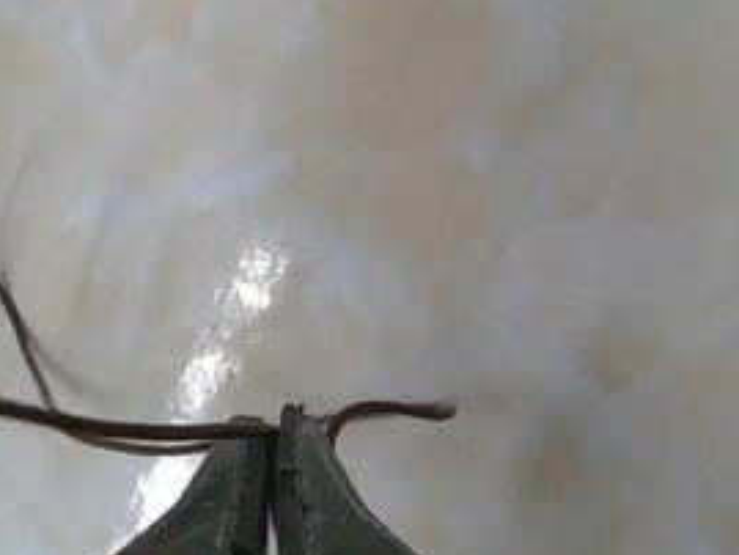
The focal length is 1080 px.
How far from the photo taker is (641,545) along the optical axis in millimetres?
181

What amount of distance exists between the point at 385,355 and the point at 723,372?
0.06 metres

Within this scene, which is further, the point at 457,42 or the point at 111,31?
the point at 111,31

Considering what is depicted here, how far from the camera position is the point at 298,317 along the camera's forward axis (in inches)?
8.09

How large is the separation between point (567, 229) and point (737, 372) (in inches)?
1.45

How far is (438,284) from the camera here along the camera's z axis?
0.20 m

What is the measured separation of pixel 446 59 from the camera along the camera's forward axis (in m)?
0.20

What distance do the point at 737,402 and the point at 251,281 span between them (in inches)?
3.57

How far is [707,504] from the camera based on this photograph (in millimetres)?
179

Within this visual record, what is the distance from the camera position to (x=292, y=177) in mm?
208

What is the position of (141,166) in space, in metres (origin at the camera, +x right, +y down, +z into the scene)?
(-0.047, -0.023, 0.220)

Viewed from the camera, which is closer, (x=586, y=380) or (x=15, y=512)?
(x=586, y=380)

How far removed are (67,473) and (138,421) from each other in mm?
20

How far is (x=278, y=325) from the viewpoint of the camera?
8.14 inches

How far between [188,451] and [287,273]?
1.60 inches

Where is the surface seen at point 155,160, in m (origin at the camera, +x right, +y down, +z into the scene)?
(-0.044, -0.024, 0.219)

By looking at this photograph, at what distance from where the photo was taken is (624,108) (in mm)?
189

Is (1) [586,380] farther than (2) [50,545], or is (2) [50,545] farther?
(2) [50,545]

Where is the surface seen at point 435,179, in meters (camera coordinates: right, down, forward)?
(0.012, -0.018, 0.199)

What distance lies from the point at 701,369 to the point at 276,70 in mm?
97

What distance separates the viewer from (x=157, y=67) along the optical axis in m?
0.22
